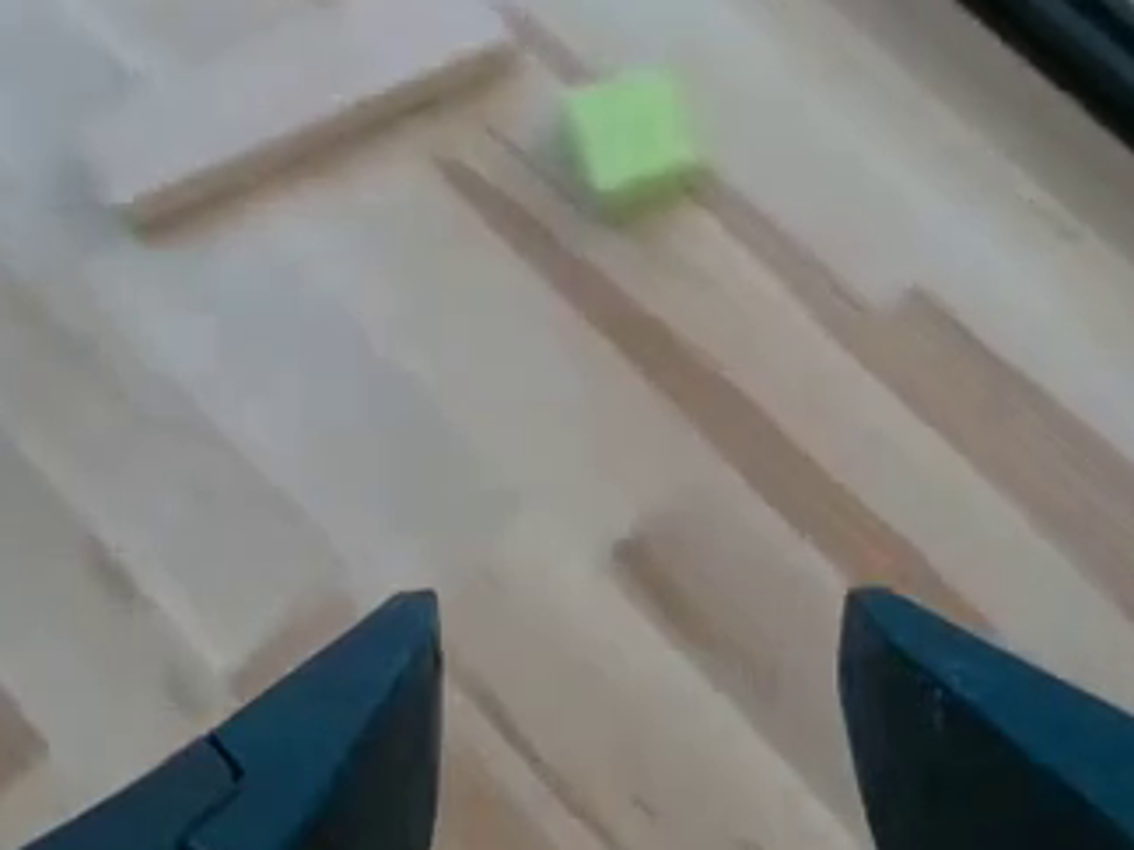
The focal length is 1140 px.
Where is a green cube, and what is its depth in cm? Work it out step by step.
Position in the image: (628, 138)
Endpoints: (608, 80), (651, 202)
Size in the image = sqrt((651 - 608)^2 + (202 - 80)^2) = 129 px
Physical size: about 3.5 cm
Depth = focal length * physical size / size in the image = 1140 * 3.5 / 129 = 30.9 cm
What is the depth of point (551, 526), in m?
0.29
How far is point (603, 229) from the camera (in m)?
0.31
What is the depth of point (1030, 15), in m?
0.31
